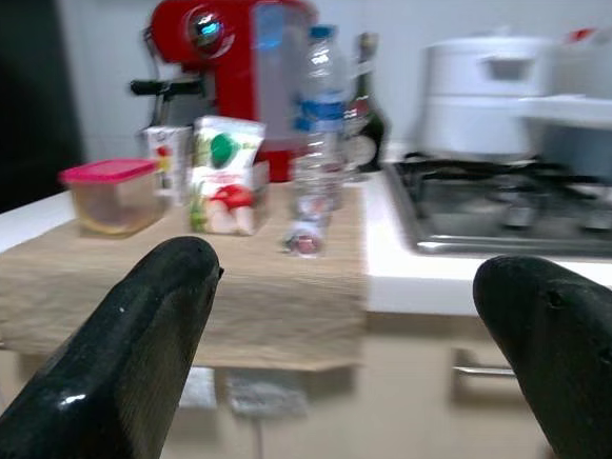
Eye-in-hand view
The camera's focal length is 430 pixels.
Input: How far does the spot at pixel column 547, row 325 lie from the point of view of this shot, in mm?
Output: It's roughly 75 mm from the lens.
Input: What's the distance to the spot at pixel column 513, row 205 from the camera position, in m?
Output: 0.489 m or so.
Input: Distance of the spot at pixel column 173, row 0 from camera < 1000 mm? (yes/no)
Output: Yes.
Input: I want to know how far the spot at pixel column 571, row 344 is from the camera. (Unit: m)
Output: Around 0.069 m.
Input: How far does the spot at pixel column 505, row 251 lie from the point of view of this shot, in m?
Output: Looks like 0.388 m.
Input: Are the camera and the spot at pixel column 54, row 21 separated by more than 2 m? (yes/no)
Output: No.
